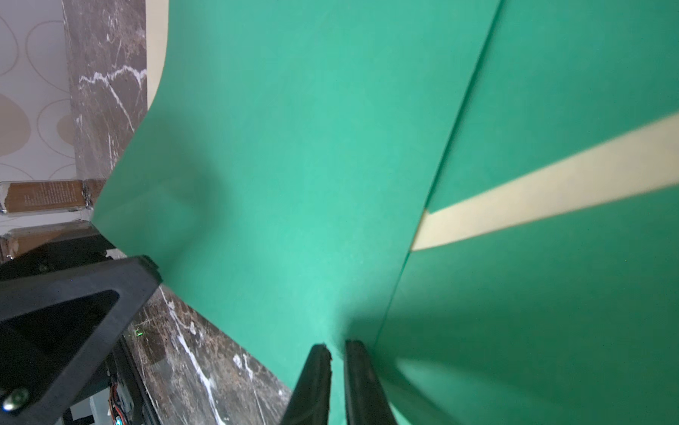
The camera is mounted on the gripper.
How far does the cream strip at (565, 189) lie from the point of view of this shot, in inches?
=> Roughly 2.2 inches from the viewpoint.
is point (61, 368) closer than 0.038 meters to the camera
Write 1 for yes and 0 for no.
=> 0
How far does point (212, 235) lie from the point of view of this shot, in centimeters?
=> Somewhere near 13.5 centimeters.
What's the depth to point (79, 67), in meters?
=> Its depth is about 0.323 meters.
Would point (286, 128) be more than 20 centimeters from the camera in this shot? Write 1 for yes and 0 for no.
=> 0
